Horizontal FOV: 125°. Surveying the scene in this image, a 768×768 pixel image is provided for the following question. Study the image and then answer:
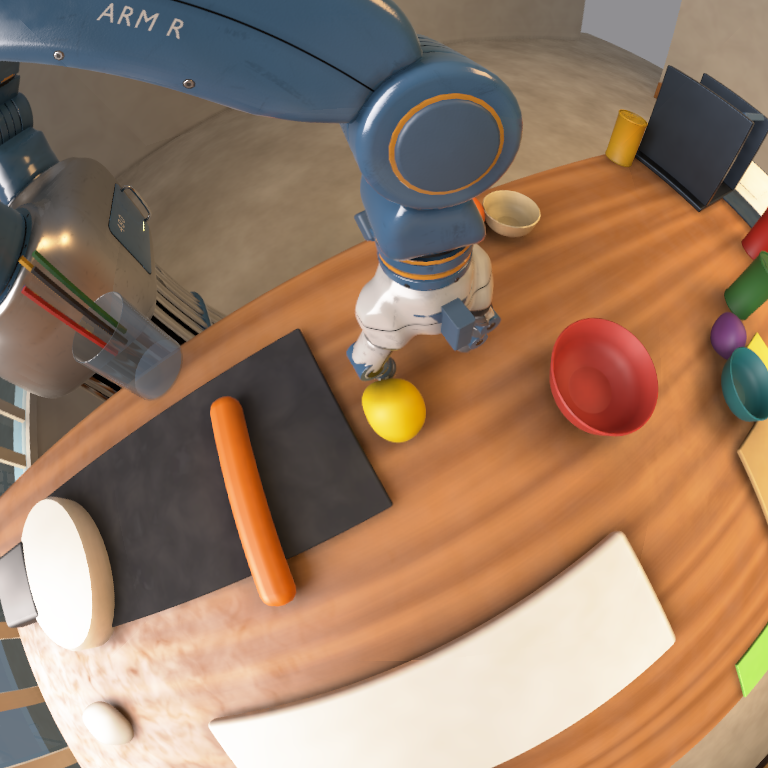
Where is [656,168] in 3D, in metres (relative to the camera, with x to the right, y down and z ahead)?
(0.523, -0.414, 0.442)

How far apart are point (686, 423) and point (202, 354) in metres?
0.59

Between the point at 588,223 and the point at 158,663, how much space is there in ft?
2.65

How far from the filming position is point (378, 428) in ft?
0.99

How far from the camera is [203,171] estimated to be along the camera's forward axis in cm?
188.7

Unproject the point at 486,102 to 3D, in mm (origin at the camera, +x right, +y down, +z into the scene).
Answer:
(36, -99, 92)

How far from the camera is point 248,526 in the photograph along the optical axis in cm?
28.7

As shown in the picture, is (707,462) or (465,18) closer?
(707,462)

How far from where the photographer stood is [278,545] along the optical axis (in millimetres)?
294

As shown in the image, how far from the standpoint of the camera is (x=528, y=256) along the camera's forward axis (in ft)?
1.31

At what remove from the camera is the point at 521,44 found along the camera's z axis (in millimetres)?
2510

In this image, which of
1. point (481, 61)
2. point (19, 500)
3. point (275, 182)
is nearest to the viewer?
point (19, 500)

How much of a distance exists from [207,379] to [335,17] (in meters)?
0.40

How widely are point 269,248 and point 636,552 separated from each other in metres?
1.64

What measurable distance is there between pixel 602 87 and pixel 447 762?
13.415 feet

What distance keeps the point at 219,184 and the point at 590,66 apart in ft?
13.03

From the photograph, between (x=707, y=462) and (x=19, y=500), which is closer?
(x=707, y=462)

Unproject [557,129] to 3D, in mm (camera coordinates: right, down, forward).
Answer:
(1118, -1640, 1662)

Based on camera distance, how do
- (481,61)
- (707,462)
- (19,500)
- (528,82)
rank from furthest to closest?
(481,61)
(528,82)
(19,500)
(707,462)

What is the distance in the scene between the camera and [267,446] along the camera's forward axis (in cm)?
34.0

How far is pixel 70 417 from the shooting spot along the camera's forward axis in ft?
2.91

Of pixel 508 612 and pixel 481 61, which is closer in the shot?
pixel 508 612

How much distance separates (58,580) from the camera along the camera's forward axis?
0.26 meters
